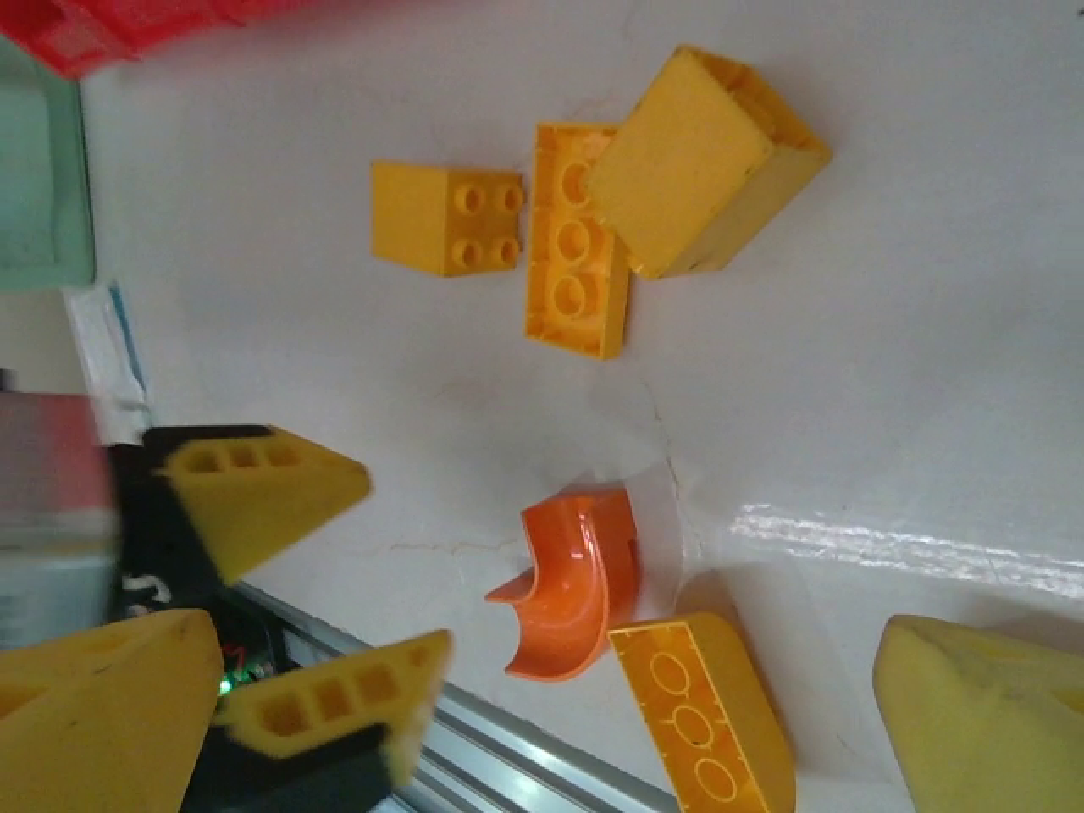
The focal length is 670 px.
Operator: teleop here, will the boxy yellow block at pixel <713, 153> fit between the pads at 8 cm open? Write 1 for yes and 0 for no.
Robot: 1
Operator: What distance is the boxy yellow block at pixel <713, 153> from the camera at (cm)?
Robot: Close to 13.6 cm.
